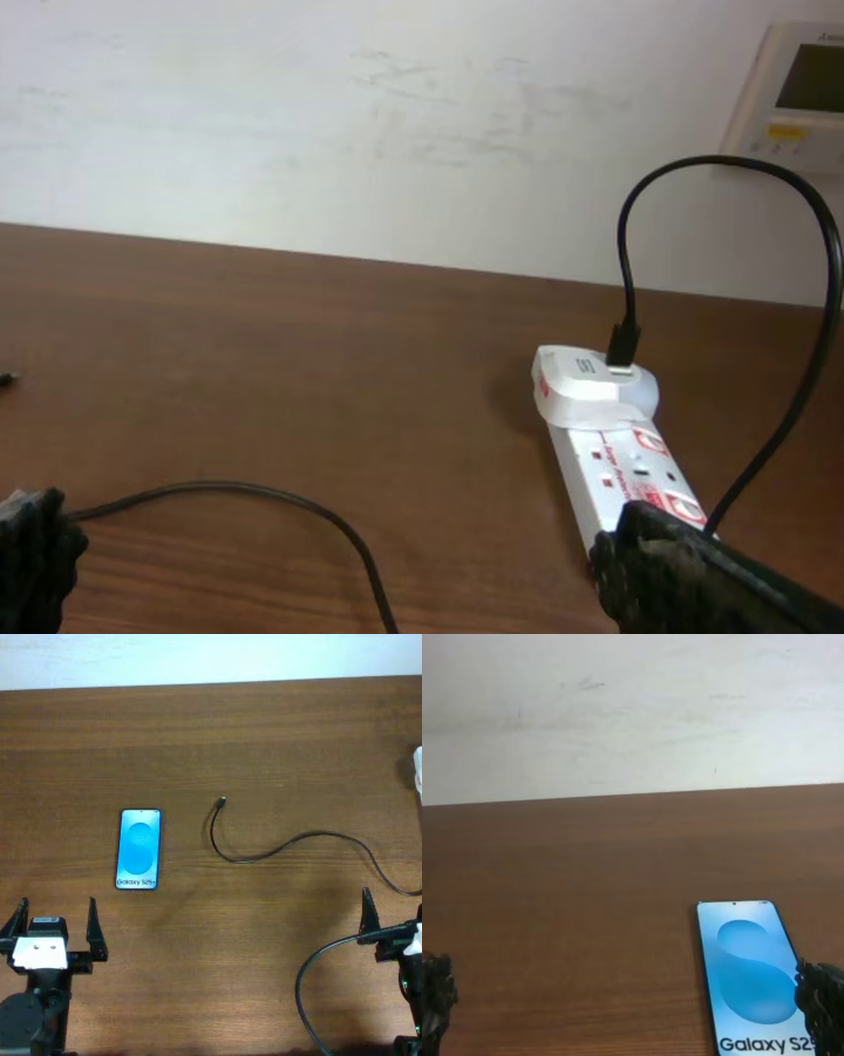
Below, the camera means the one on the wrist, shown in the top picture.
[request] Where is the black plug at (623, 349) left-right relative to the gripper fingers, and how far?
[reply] Right by 6.9in
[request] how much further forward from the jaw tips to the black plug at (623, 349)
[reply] Around 9.9in
